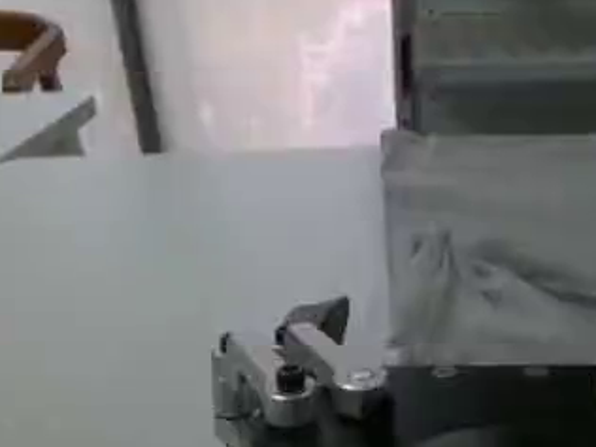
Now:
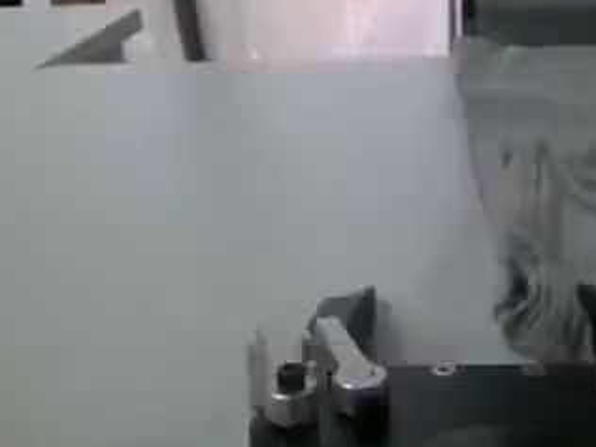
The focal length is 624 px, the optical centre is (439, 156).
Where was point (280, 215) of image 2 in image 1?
[218, 306]
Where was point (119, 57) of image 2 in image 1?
[75, 147]
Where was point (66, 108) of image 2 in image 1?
[24, 204]
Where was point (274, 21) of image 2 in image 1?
[226, 89]
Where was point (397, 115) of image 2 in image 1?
[326, 207]
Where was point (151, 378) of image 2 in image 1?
out of view
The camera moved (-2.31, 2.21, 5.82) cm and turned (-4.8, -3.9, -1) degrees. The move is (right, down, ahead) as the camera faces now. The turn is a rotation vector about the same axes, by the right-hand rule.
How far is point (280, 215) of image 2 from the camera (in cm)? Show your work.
In image 1: (218, 306)
Lens distortion: small
Corrected for the turn = (218, 306) rotated by (4.8, 3.9, 1) degrees = (266, 246)
Parallax in y = 246 - 215 = 31 px
Pixels from centre = 246 - 156 = 90 px
Depth = (focal length × move down - pixels from centre × move ahead) / parallax = (624 × 2.21 - 90 × 5.82) / 31 = (1379.04 - 523.8) / 31 = 855.24 / 31 = 27.6 cm
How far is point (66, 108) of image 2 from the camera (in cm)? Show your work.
In image 1: (24, 204)
Lens distortion: small
Corrected for the turn = (24, 204) rotated by (4.8, 3.9, 1) degrees = (83, 144)
Parallax in y = 144 - 108 = 36 px
Pixels from centre = 144 - 156 = -12 px
Depth = (focal length × move down - pixels from centre × move ahead) / parallax = (624 × 2.21 - (-12) × 5.82) / 36 = (1379.04 - (-69.84)) / 36 = 1448.88 / 36 = 40.2 cm
